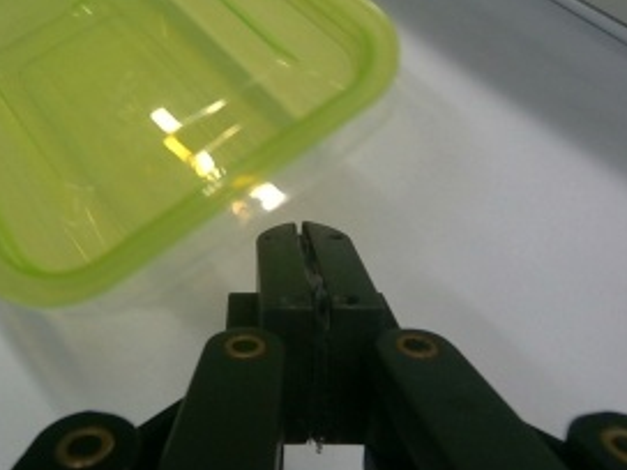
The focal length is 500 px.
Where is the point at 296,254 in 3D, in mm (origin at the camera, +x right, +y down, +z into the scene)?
(-4, 4, 98)

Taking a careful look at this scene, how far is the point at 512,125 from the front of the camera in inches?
7.03

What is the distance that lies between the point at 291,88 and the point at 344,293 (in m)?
0.119

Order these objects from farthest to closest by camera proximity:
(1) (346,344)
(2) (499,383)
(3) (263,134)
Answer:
(3) (263,134) > (2) (499,383) > (1) (346,344)

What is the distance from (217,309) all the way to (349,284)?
7.2cm

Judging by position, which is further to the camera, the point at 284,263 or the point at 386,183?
the point at 386,183

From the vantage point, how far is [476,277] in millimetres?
156

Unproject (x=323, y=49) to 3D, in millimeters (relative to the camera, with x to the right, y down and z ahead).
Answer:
(3, -70, 191)

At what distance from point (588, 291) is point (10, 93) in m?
0.207

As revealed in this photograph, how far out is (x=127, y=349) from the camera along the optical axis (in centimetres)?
14.1

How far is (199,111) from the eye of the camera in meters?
0.176

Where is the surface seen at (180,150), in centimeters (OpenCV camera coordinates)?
(-4.6, -2.9, 16.9)

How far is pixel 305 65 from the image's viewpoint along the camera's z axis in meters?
0.187

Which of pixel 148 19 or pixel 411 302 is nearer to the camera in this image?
pixel 411 302

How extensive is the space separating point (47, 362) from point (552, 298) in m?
0.148

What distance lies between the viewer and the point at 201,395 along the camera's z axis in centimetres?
6.0

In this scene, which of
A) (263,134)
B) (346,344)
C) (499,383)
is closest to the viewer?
(346,344)

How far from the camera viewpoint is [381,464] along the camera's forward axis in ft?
0.238

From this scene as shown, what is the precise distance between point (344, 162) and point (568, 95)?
3.26 inches

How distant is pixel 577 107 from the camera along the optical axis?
18.3cm

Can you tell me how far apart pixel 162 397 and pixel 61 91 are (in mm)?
120

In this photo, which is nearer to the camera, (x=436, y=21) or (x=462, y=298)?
(x=462, y=298)

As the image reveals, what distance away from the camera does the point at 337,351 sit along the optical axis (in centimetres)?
7.8
